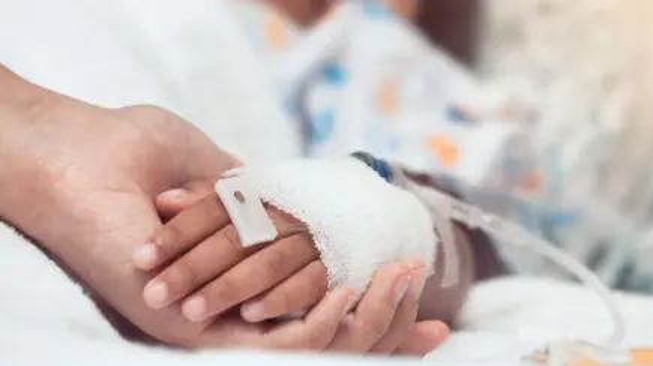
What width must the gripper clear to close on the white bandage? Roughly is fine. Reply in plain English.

Around 0.05 meters across.

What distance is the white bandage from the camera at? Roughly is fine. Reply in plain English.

It's 0.64 meters away.

